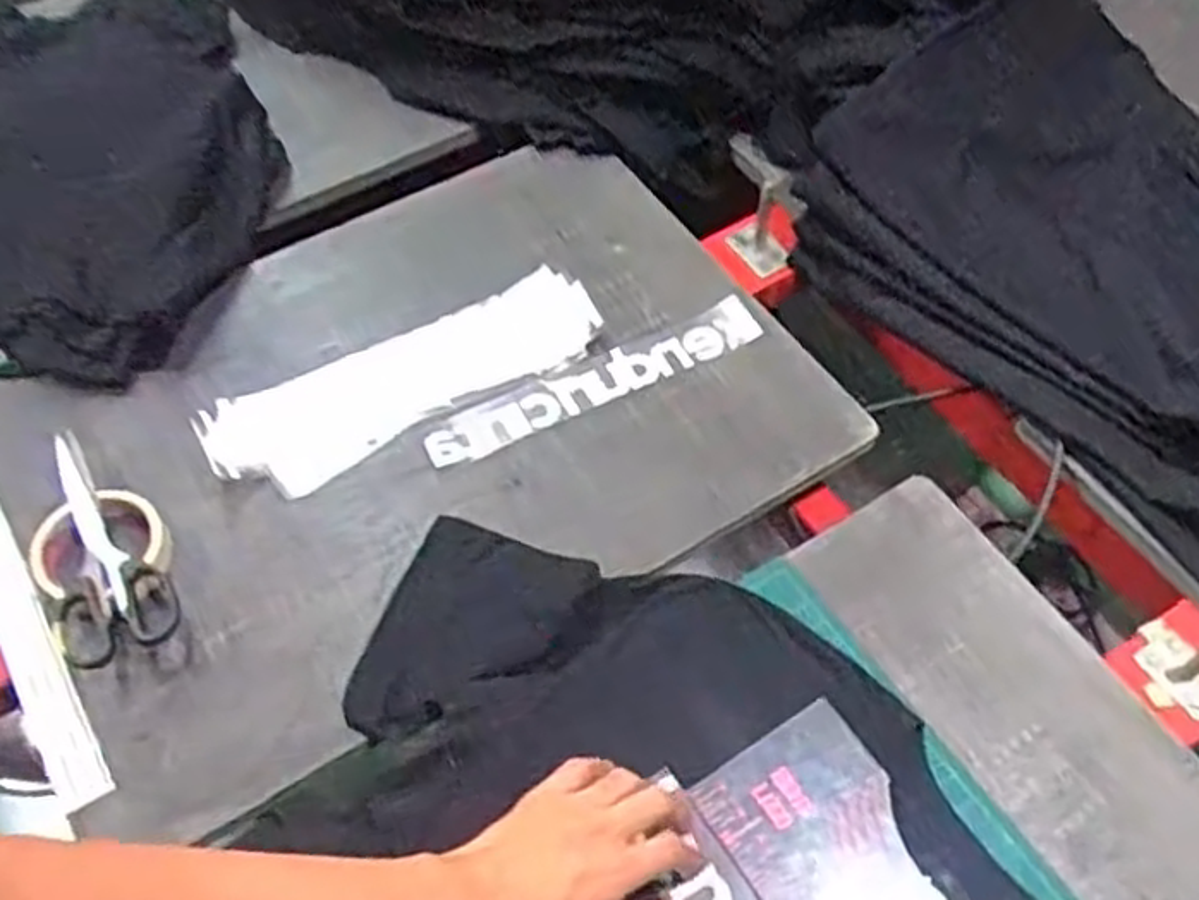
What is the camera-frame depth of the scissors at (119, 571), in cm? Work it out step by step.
Opposite edges: (75, 440), (74, 667)
Real size across the line of sight ≈ 16.7 cm
Size in the image = √((75 - 74)² + (667 - 440)²) = 227 px
Focal length ≈ 1080 px
Distance = focal length × real size / size in the image = 1080 × 16.7 / 227 = 79.5 cm
